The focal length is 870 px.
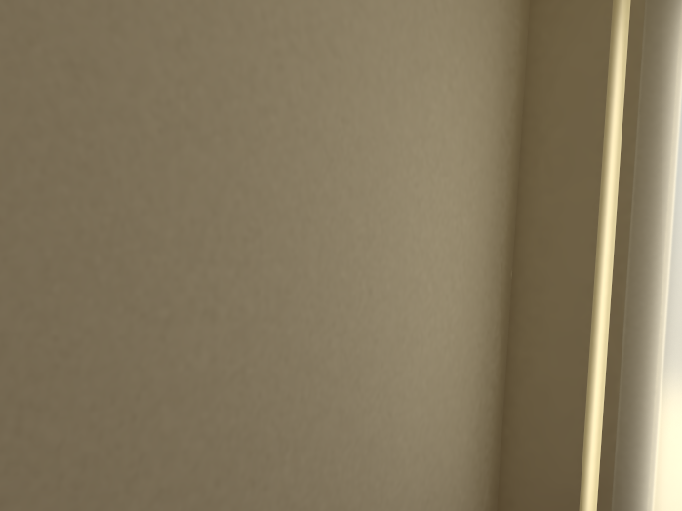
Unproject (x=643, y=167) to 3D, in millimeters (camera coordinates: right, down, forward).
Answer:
(1117, -327, 3129)

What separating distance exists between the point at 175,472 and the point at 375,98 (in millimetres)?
1246

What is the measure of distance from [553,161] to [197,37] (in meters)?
1.75

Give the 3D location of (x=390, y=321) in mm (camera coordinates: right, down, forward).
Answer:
(161, 213, 2794)

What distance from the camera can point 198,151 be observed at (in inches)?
82.6

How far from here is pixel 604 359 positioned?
3.39 meters

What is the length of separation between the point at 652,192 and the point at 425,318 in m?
0.97

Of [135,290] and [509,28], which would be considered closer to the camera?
[135,290]

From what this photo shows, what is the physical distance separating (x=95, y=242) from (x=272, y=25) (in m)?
0.77

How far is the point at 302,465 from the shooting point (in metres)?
2.49

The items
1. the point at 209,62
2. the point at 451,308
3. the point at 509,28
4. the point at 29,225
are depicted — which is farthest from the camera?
the point at 509,28

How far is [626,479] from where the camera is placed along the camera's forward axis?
3.15m

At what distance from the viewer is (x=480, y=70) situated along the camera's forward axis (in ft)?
10.4

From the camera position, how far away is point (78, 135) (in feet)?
6.03

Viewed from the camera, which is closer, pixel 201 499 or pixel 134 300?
pixel 134 300

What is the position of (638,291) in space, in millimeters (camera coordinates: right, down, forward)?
(1100, 132, 3132)

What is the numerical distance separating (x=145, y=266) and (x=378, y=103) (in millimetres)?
999

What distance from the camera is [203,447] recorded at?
2171mm

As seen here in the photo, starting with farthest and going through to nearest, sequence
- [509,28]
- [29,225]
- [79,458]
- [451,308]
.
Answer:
[509,28], [451,308], [79,458], [29,225]

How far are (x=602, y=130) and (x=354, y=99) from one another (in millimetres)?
1174

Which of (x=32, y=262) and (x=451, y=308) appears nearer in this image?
(x=32, y=262)

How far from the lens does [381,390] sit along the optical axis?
2.78m

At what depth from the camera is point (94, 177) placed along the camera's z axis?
1.87m
